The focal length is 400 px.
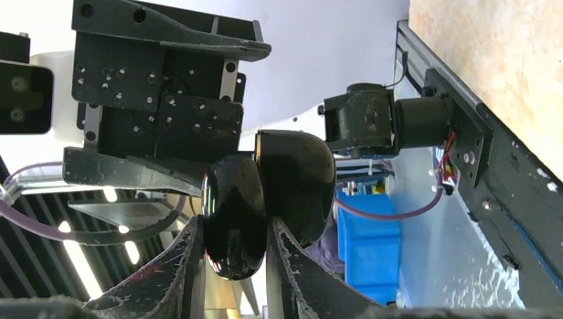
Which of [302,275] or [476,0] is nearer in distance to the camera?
[302,275]

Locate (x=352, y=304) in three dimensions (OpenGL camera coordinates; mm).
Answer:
(13, -27, -75)

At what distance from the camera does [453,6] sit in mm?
485

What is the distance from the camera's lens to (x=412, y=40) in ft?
2.17

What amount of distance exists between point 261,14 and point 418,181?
406mm

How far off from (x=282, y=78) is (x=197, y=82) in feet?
1.87

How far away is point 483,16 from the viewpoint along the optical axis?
1.346ft

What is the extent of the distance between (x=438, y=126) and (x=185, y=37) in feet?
1.24

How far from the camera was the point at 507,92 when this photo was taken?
37.6 cm

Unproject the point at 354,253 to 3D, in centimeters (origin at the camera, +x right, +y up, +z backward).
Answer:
(15.3, -20.0, -85.0)

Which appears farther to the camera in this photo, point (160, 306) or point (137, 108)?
point (137, 108)

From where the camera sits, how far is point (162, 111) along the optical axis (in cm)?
23.2

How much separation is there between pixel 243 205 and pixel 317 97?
71.1 cm

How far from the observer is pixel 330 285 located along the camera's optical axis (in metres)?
0.09

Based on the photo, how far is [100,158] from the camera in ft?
0.71

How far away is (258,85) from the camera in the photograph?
2.634ft

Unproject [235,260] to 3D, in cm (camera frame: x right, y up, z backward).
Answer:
(-1.5, -3.3, -12.9)

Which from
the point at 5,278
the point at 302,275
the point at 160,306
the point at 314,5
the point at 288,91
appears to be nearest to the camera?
the point at 160,306

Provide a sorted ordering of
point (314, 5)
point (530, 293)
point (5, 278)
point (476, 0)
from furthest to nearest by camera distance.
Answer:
1. point (5, 278)
2. point (314, 5)
3. point (476, 0)
4. point (530, 293)

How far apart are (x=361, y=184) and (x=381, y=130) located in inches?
19.73

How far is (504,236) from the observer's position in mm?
386

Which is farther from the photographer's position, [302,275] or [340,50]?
[340,50]

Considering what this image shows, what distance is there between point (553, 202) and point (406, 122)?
0.628ft
